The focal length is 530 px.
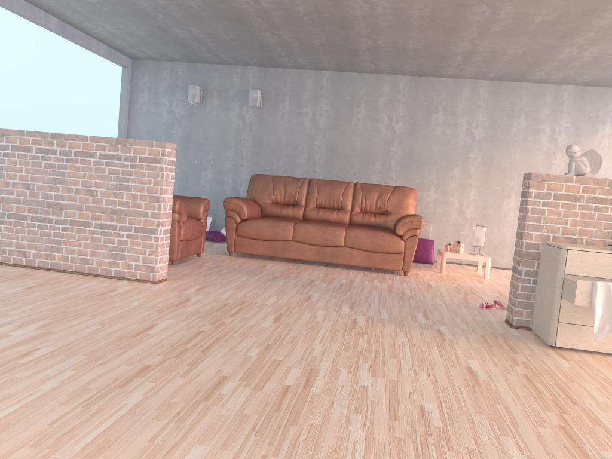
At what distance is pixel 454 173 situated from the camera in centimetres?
712

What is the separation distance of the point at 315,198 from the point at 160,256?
8.97 feet

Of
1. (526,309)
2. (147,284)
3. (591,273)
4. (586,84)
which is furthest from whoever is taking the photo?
(586,84)

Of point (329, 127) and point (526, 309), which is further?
point (329, 127)

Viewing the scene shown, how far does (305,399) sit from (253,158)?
580 cm

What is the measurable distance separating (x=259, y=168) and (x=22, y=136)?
12.4 ft

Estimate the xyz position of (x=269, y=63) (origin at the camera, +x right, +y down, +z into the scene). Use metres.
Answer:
(-0.50, -2.25, 7.19)

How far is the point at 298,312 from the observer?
3.47m

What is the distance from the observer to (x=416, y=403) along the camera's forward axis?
2094 millimetres

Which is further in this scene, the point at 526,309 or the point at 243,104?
the point at 243,104

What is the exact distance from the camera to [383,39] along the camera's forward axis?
5.63m

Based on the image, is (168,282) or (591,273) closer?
(591,273)

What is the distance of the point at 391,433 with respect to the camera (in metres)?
1.80

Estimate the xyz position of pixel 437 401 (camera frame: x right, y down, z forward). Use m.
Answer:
(0.53, 0.69, 2.13)

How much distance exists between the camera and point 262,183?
6.51m

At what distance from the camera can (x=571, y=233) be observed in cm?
350

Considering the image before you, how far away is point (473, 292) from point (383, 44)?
285 centimetres

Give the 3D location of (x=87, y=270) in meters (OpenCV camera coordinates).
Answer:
(-1.67, 0.31, 4.05)

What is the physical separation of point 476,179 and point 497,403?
532cm

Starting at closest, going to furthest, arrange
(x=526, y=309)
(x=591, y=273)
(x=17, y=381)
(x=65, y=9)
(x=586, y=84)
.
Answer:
(x=17, y=381) → (x=591, y=273) → (x=526, y=309) → (x=65, y=9) → (x=586, y=84)

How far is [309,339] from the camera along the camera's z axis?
2.85m

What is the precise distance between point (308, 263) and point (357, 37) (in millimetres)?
2487

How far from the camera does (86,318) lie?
9.41 ft
